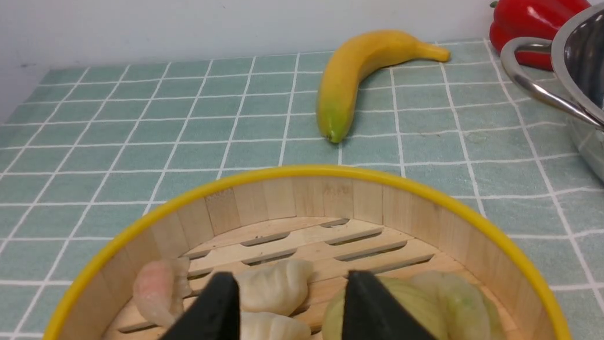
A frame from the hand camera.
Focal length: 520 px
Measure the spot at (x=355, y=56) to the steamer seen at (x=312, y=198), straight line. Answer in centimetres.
Roughly 17.7 centimetres.

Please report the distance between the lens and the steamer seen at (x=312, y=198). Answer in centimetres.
Depth: 34.3 centimetres.

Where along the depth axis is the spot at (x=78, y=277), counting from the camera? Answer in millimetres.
Estimated at 280 millimetres.

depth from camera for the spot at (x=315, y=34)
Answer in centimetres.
It's roughly 55.0 centimetres from the lens.

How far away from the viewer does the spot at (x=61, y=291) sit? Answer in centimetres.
That's 32.7 centimetres.

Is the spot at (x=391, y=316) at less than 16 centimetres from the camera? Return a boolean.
True

